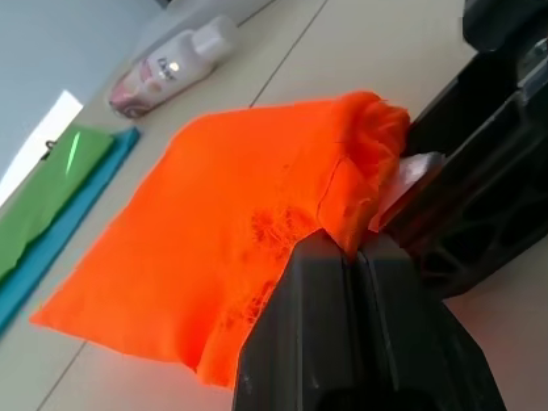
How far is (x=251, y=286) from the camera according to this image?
0.143 meters

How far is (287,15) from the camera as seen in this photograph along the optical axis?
396 millimetres

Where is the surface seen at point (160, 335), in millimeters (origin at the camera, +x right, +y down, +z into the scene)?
(-38, 45, 178)

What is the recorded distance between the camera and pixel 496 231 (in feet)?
0.386

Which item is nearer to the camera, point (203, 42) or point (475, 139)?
point (475, 139)

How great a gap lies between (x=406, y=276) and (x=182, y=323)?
0.375 feet

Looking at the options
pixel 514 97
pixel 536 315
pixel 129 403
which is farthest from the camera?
pixel 129 403

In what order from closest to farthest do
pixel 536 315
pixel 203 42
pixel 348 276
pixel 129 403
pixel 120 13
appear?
pixel 348 276 → pixel 536 315 → pixel 129 403 → pixel 203 42 → pixel 120 13

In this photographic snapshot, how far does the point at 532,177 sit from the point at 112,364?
20.8 cm

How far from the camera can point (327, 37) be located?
0.318 metres

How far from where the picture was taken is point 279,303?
0.239 feet

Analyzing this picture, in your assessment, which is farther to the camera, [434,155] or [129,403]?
[129,403]

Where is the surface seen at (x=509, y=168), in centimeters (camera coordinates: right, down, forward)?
(4.8, -0.8, 10.5)

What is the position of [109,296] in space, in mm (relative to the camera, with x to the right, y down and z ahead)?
(-66, 37, 211)

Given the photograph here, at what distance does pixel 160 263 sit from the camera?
0.201 metres

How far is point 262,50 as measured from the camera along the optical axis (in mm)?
381

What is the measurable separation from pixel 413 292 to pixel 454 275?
0.064m

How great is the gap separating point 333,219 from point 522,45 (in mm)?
53

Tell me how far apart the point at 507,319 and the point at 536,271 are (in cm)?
1.5

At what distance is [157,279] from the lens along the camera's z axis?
0.197 meters

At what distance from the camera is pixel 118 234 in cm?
24.6

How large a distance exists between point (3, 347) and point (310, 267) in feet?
1.121

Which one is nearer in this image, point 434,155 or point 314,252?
point 314,252
